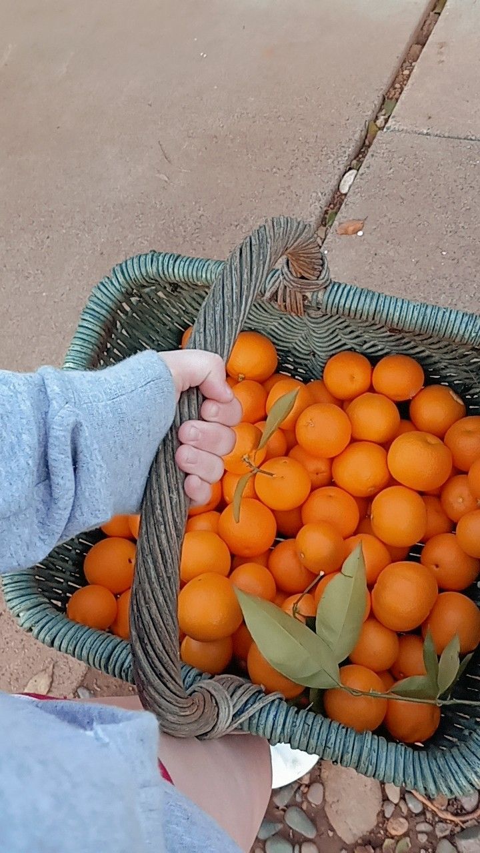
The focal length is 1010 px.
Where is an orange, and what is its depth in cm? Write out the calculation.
Pixel: (404, 596)
Edges: (386, 627), (421, 565)
Size in pixels = √((421 − 386)² + (627 − 565)²) = 71 px
Physical size ≈ 5.8 cm
Distance from the camera = focal length × physical size ÷ size in pixels = 1010 × 5.8 ÷ 71 = 82.5 cm
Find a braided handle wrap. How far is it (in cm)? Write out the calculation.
Pixel: (169, 494)
Edges: (161, 724), (263, 225)
Size in pixels = √((263 − 161)² + (724 − 225)²) = 509 px
Physical size ≈ 35.0 cm
Distance from the camera = focal length × physical size ÷ size in pixels = 1010 × 35.0 ÷ 509 = 69.4 cm
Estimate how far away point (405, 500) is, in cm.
87.9
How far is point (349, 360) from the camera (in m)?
0.97
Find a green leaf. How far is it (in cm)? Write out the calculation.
Pixel: (343, 608)
Edges: (335, 660), (358, 545)
Size in pixels = √((358 − 335)² + (660 − 545)²) = 117 px
Physical size ≈ 8.5 cm
Distance from the camera = focal length × physical size ÷ size in pixels = 1010 × 8.5 ÷ 117 = 73.4 cm
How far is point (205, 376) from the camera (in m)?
0.72
